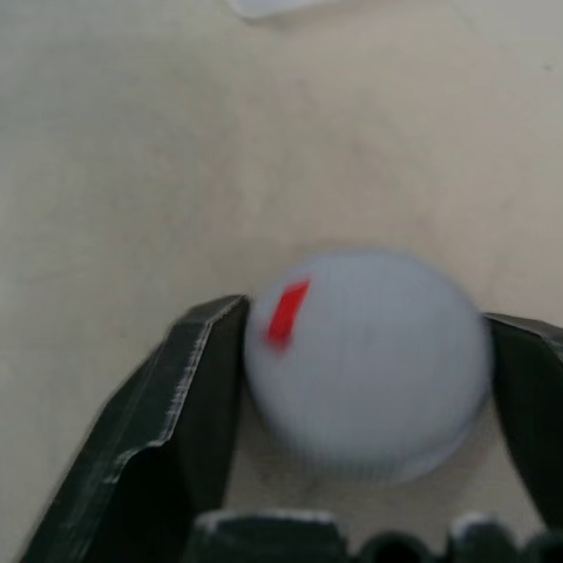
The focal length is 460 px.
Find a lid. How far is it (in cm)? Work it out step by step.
Pixel: (366, 361)
Endpoints: (245, 366), (492, 366)
Size in the image = 492 - 245 = 247 px
Real size ≈ 4.6 cm
Depth = focal length * real size / size in the image = 460 * 4.6 / 247 = 8.6 cm
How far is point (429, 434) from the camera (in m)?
0.08
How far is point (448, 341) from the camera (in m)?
0.08
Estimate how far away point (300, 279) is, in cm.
9.3
